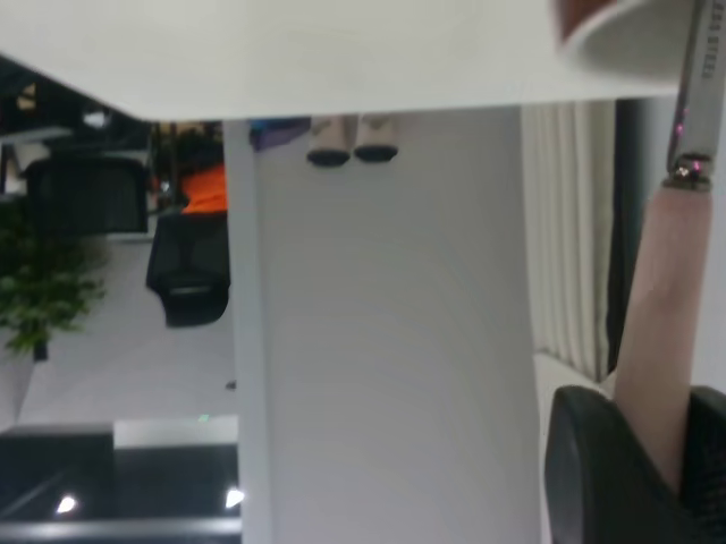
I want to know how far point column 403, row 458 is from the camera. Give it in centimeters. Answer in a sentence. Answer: Measured from the camera, point column 403, row 458 is 145.2cm away.
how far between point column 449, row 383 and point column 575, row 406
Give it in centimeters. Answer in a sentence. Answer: Going straight from point column 449, row 383 to point column 575, row 406 covers 132.9cm.
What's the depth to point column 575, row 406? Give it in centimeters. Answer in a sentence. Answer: The estimated depth of point column 575, row 406 from the camera is 11.6cm.
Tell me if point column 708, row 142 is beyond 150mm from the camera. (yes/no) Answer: no
